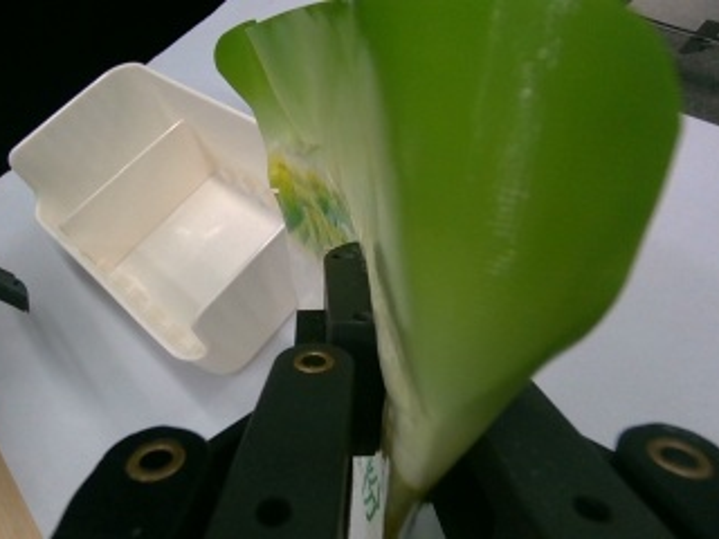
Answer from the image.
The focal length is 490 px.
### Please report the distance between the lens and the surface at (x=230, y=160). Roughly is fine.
383 millimeters.

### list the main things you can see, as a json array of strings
["black gripper", "shiny green packet-like item", "white plastic container", "white surface"]

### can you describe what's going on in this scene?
a black gripper is holding a shiny green item that looks like a plastic packet. behind it, an empty white plastic container sits on a white surface.

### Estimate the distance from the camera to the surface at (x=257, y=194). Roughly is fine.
396 millimeters.

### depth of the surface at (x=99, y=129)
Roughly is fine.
382 millimeters.

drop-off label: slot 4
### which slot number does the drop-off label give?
the drop-off label says slot 4.

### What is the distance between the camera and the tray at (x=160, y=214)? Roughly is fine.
402 millimeters.

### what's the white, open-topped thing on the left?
an empty plastic bin

